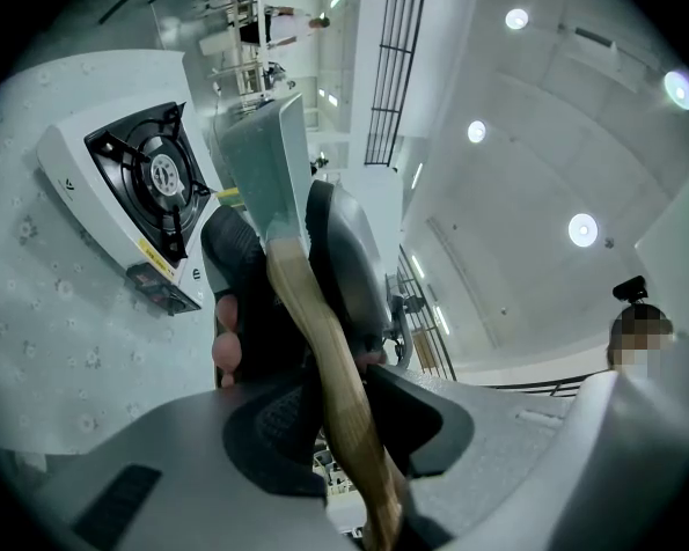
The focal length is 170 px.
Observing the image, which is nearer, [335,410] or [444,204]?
[335,410]

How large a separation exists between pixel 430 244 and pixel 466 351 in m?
3.756

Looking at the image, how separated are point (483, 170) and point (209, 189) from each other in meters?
5.320

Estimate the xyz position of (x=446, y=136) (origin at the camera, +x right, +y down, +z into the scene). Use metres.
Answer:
(2.790, -3.858, 3.654)

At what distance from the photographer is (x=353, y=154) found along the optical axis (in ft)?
13.247

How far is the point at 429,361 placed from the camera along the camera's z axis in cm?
381.7

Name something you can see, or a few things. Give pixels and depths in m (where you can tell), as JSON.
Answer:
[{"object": "handle", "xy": [325, 360], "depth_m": 0.078}, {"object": "pan", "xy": [261, 153]}]

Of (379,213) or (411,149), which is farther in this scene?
(411,149)

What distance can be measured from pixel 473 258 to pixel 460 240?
68.6cm

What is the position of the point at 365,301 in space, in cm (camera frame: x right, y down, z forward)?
(1.1, 1.4, 9.1)

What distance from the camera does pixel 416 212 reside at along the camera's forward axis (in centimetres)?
578.3

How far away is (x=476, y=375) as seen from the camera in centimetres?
373.3

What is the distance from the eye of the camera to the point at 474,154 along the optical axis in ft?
10.734

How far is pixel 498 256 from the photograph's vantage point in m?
3.632

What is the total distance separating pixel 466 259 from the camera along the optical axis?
15.210 feet

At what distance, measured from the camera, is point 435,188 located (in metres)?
4.882

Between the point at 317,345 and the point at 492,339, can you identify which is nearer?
the point at 317,345

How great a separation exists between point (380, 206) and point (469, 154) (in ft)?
9.585
